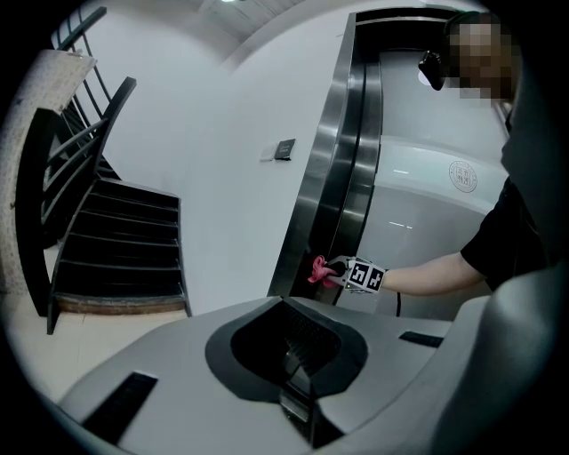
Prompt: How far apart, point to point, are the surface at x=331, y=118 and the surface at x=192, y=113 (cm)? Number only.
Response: 200.1

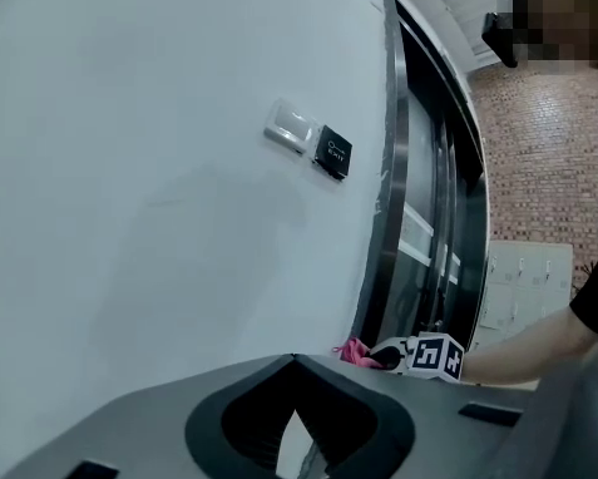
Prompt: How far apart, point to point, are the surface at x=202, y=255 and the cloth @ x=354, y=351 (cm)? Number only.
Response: 34.3

